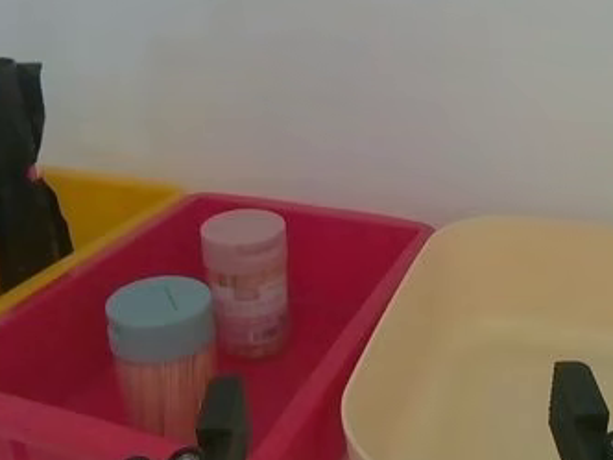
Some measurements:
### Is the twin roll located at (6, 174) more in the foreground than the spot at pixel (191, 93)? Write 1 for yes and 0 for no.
1

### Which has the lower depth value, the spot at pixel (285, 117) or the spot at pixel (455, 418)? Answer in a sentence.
Of the spot at pixel (285, 117) and the spot at pixel (455, 418), the lower depth value goes to the spot at pixel (455, 418).

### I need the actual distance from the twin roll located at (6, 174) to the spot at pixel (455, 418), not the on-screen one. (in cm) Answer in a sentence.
The Euclidean distance from the twin roll located at (6, 174) to the spot at pixel (455, 418) measures 30 cm.

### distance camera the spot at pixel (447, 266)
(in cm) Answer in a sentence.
The distance from the camera to the spot at pixel (447, 266) is 43 cm.

